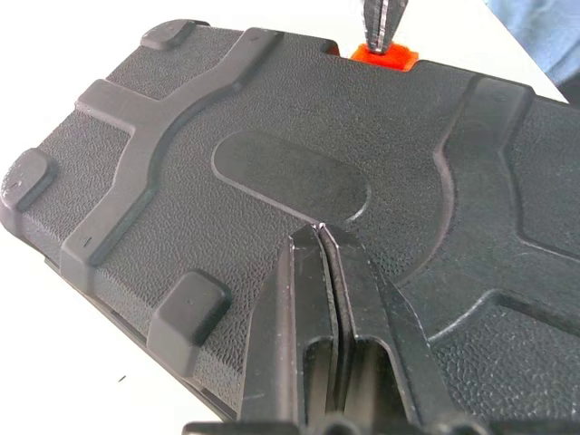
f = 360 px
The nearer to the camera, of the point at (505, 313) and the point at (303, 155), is the point at (505, 313).
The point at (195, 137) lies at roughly 15.4 cm from the camera.
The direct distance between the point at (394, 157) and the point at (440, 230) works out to 3.3 cm.
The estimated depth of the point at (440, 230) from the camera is 11.1 cm.
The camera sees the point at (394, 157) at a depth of 13.0 cm.
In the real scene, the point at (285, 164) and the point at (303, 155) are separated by 0.8 cm, point to point.
